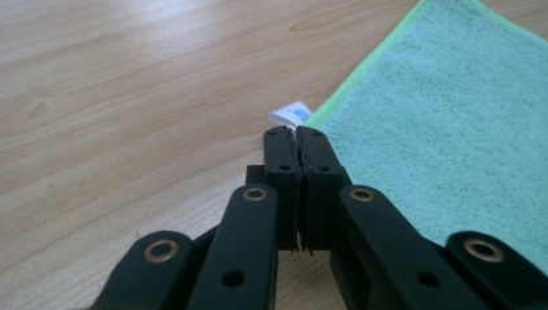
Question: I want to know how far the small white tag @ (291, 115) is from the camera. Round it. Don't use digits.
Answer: sixteen centimetres

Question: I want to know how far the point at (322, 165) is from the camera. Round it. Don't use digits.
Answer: nine centimetres

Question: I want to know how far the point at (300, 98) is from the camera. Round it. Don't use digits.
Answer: seventeen centimetres

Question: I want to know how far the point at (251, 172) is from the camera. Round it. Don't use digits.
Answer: ten centimetres

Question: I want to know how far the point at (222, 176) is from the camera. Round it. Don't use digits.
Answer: fourteen centimetres

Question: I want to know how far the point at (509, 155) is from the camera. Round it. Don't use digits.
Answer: seventeen centimetres

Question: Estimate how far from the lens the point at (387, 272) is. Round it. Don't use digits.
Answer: five centimetres

